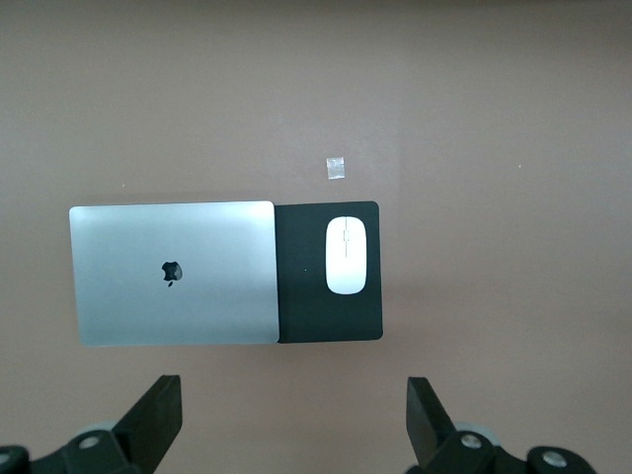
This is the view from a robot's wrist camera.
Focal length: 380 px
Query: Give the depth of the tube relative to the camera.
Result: I can't find the tube in this picture.
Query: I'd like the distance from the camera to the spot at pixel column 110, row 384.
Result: 587 millimetres
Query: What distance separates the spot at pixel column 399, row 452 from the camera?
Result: 585 millimetres
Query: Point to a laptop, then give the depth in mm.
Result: column 173, row 274, 558 millimetres
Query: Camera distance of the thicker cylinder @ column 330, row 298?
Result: I can't see the thicker cylinder here.
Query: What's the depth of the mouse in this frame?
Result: 561 millimetres
